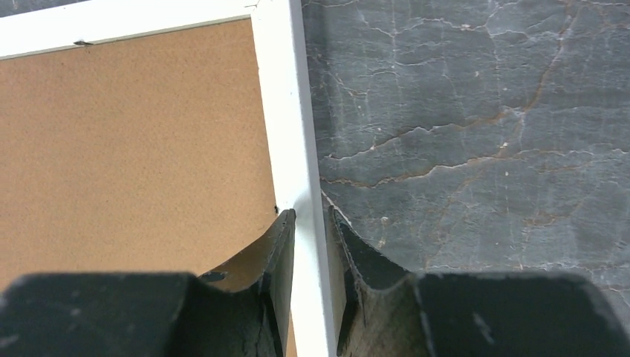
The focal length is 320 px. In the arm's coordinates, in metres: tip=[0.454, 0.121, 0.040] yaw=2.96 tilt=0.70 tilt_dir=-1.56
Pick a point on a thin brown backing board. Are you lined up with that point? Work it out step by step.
Thin brown backing board: at (138, 186)
Where the gripper would land if lowered straight down: (312, 210)
Offset right in the image ≈ -0.099 m
Offset up in the image ≈ 0.007 m
Image right, in the arm's axes = (cos(yaw), sin(yaw)) = (cos(2.96), sin(2.96)) = (-0.984, 0.181)
Image up, in the arm's axes = (-sin(yaw), cos(yaw)) = (-0.181, -0.984)
Move = offset right * image right + offset up * image up = -0.099 * (-0.984, 0.181) + 0.007 * (-0.181, -0.984) = (0.096, -0.025) m
New position = tip + move = (0.454, 0.121) + (0.096, -0.025) = (0.550, 0.096) m
Distance to move = sqrt(0.096^2 + (-0.025)^2) = 0.099 m
Lined up (within 0.02 m)? 0.099 >= 0.02, so no
